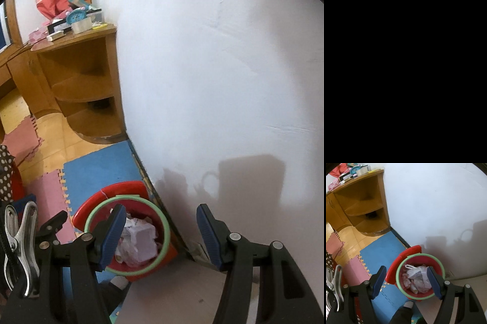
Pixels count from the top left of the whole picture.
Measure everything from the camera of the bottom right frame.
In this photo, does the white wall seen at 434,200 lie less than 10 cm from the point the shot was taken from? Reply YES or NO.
NO.

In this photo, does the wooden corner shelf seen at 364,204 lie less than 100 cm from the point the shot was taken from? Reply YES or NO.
YES.

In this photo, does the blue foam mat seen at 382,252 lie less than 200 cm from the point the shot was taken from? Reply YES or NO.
YES.

